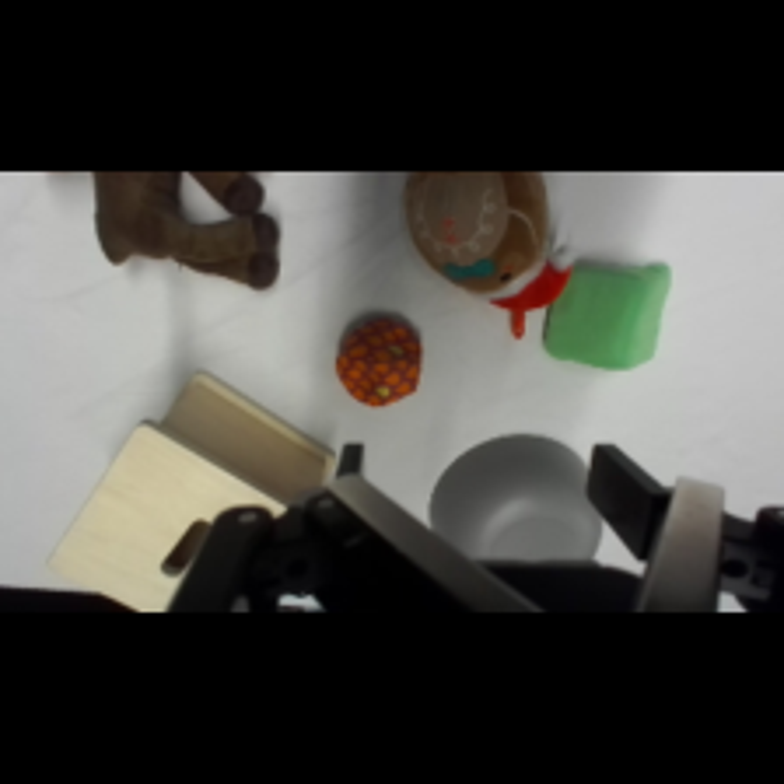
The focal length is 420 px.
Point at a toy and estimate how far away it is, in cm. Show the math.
Pixel: (379, 362)
Edge pixels: (337, 362), (421, 362)
Span in pixels = 421 - 337 = 84 px
Actual span ~ 6.8 cm
Distance from the camera = focal length * actual span / span in pixels = 420 * 6.8 / 84 = 34.0 cm
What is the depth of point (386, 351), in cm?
33.3
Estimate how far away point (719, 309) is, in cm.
37.8
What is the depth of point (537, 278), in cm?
30.4
